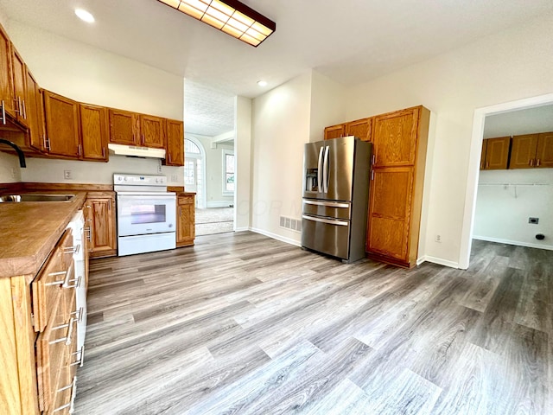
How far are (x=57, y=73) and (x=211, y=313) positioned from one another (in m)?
3.83

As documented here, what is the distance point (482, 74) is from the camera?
2834 millimetres

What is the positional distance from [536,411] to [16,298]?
7.37 ft

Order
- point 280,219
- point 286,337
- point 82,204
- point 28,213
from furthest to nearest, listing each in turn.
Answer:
point 280,219, point 82,204, point 286,337, point 28,213

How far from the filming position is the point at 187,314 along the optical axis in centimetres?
191

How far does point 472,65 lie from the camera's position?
2904 millimetres

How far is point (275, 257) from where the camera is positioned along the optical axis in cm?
344

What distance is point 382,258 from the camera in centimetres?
338

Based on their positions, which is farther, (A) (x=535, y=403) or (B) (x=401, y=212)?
(B) (x=401, y=212)

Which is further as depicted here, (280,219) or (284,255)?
(280,219)

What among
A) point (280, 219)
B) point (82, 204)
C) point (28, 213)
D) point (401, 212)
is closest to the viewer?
point (28, 213)

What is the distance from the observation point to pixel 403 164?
3043 millimetres

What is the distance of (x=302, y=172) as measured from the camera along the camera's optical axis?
3896mm

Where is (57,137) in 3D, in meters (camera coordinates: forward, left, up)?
(2.81, 2.77, 0.89)

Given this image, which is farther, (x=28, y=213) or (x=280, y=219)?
(x=280, y=219)

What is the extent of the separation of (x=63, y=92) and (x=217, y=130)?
17.5 ft

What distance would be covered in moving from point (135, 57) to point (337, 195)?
378 centimetres

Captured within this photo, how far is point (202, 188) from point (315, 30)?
768 centimetres

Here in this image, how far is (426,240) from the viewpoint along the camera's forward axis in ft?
11.2

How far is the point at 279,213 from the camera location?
14.9 ft

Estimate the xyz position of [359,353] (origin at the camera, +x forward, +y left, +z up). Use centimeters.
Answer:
(154, -58, -101)

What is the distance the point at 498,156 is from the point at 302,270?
4.60 meters

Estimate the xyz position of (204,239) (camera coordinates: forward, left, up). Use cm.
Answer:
(445, 144, -63)
